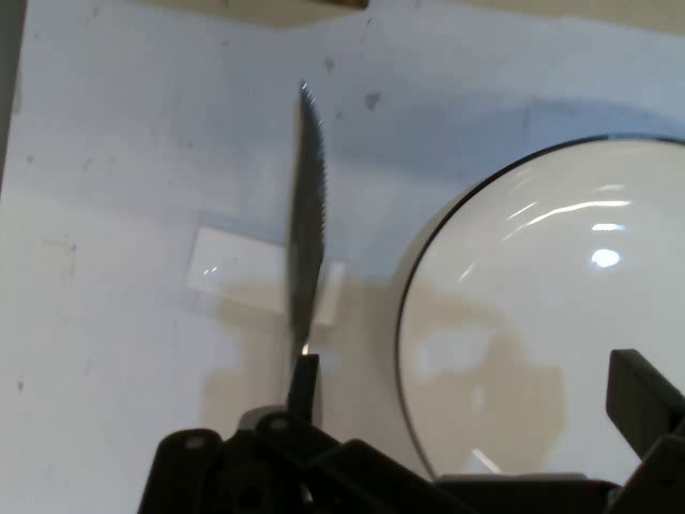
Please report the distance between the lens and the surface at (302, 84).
317 millimeters
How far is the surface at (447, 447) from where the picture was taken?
285 millimeters
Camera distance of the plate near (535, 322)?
296 millimeters
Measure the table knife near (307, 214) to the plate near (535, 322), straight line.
118 millimeters
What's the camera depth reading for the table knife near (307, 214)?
313 millimeters
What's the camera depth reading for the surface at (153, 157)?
328 millimeters
